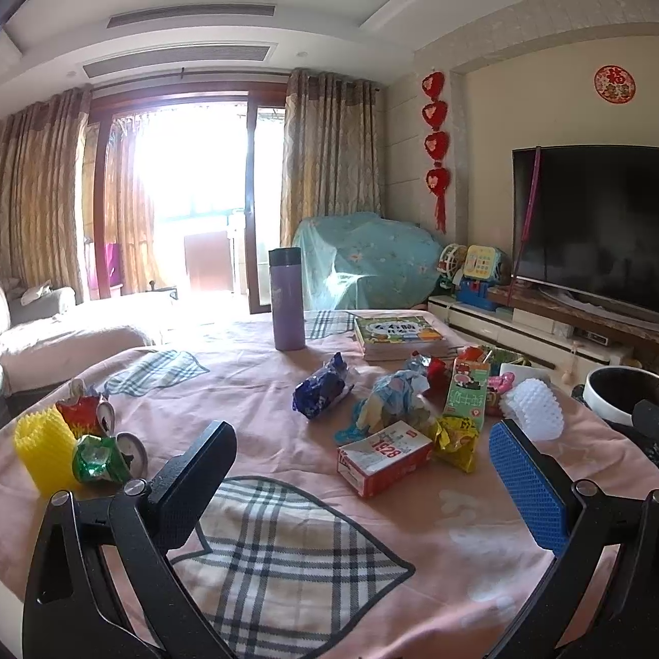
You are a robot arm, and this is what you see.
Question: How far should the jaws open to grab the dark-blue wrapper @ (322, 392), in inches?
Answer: 1.7 in

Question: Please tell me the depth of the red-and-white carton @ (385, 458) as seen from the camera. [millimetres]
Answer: 260 mm

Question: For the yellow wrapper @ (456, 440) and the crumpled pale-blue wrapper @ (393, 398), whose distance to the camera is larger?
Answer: the crumpled pale-blue wrapper

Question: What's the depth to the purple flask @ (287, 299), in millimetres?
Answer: 556 mm

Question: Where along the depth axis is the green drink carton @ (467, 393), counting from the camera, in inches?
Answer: 13.5 in

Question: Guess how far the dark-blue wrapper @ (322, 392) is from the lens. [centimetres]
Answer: 36.2 cm

